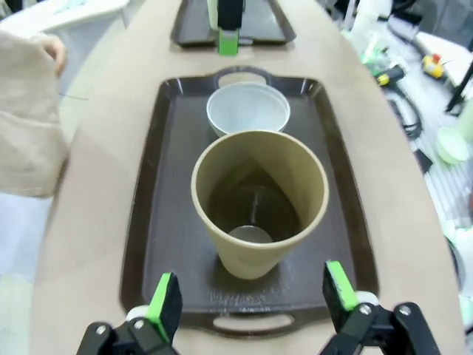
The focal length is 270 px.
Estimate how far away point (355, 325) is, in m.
0.079
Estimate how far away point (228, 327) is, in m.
0.252
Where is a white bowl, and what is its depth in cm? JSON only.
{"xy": [240, 106], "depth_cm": 39.8}
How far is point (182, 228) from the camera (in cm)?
31.9
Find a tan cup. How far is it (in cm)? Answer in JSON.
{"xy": [233, 157], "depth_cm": 20.7}
